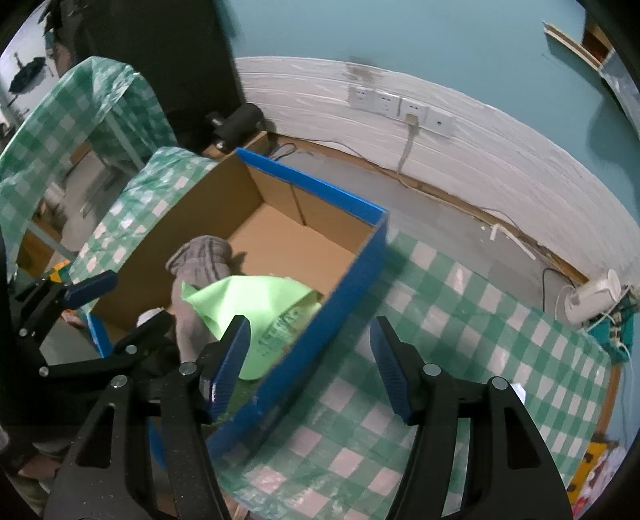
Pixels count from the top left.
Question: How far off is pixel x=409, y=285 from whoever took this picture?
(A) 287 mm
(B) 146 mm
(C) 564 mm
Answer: A

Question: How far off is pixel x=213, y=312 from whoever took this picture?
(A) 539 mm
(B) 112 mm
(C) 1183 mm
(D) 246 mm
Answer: D

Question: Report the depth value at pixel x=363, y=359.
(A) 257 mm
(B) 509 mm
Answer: A

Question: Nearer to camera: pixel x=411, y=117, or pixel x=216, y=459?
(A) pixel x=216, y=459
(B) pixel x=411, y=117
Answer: A

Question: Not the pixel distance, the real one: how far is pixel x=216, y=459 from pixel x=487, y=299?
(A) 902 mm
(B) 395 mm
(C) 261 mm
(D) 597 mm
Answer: B

